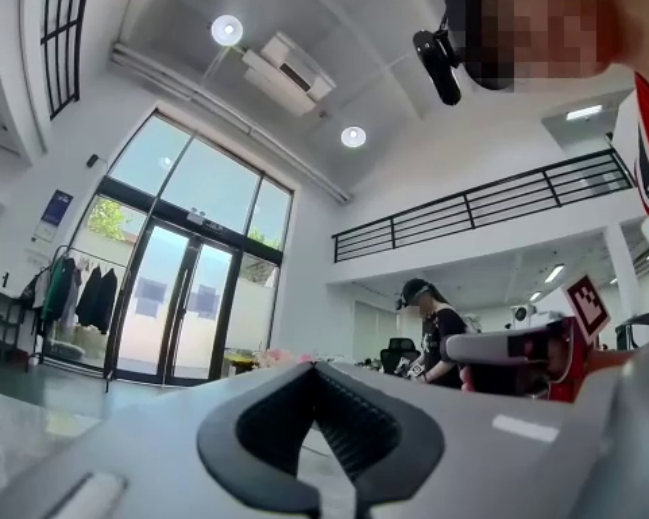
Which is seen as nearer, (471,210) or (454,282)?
(471,210)

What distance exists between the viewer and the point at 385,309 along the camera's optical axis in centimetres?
684.2

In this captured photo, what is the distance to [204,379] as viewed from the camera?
8.661 feet

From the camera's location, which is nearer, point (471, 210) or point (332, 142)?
point (471, 210)

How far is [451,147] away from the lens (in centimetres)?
391.2

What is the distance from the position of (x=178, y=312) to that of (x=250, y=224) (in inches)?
84.46

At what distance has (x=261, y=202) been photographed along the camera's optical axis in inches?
169.45

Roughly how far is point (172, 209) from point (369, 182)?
4.605 m

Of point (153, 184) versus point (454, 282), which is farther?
point (454, 282)

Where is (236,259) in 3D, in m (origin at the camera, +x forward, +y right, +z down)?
(3.548, -1.613, -0.006)

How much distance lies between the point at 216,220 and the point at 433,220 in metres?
4.152

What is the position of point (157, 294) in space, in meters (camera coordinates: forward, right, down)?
(2.450, -2.470, 0.508)

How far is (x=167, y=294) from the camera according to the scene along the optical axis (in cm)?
257.5

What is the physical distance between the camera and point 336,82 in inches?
146.89

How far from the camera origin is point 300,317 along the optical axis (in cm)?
407.3

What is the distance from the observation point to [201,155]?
3.390m

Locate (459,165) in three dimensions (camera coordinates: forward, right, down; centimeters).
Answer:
(369.0, 286.8, -201.4)

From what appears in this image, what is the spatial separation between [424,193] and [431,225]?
80.9 centimetres

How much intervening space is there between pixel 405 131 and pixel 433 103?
1035 mm

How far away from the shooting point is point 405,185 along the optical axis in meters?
4.450

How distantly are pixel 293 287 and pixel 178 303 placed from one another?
7.084 feet
